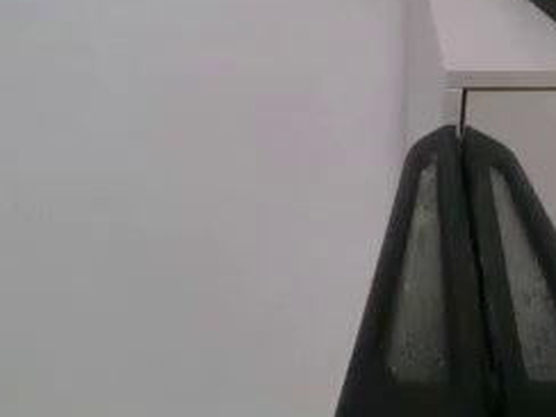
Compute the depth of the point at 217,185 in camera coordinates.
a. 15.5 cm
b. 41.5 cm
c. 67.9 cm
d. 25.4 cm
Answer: c
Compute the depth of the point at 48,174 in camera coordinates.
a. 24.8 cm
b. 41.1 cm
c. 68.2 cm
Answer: c
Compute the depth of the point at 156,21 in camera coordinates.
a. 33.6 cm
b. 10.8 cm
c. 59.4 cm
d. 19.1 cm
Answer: c
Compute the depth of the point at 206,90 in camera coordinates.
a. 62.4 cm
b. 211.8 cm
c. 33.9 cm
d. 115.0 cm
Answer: a
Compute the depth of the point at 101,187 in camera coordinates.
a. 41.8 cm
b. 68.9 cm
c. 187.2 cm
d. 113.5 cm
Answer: b
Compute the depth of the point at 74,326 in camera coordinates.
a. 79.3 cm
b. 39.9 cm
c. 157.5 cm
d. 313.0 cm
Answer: a
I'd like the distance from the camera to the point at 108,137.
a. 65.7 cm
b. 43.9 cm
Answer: a
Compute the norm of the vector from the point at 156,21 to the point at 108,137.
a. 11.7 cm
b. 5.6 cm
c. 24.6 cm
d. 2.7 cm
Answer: a
